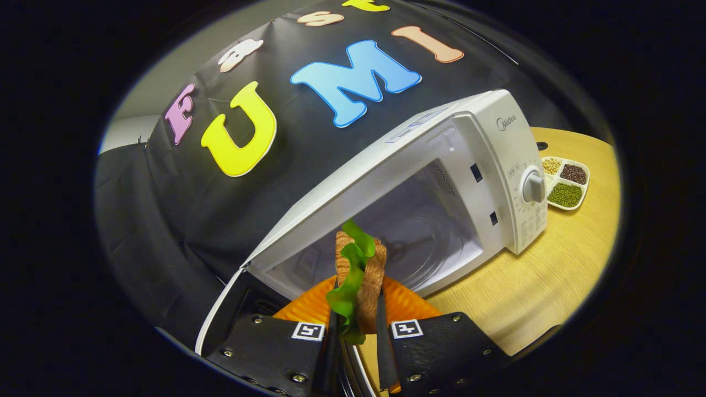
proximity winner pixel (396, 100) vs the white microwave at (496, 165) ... the white microwave at (496, 165)
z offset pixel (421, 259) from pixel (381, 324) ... 194 millimetres
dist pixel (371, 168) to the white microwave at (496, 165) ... 123 millimetres
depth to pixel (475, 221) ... 178 millimetres
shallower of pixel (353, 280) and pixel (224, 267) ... pixel (353, 280)
